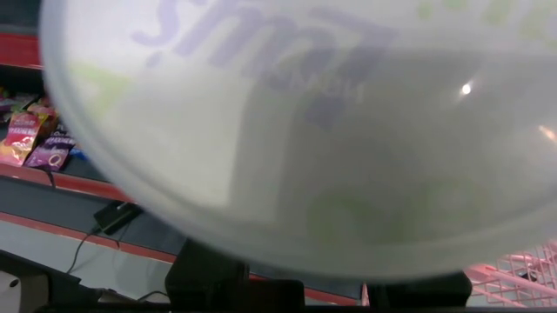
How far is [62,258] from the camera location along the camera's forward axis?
109.6 cm

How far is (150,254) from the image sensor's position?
103.5 centimetres

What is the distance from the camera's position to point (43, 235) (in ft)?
3.76

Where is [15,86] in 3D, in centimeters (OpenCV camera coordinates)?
(-86.9, -23.4, 94.6)

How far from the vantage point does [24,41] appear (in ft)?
1.17

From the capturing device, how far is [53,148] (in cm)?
78.0

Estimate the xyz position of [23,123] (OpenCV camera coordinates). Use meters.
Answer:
(-0.733, -0.095, 0.824)

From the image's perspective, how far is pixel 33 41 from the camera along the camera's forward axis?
0.35 meters

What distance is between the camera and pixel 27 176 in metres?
0.78

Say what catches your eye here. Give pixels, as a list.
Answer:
- pink wire cart (522,278)

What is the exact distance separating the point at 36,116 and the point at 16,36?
0.60 meters

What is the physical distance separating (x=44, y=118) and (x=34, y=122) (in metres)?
0.03

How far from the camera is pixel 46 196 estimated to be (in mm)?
1131
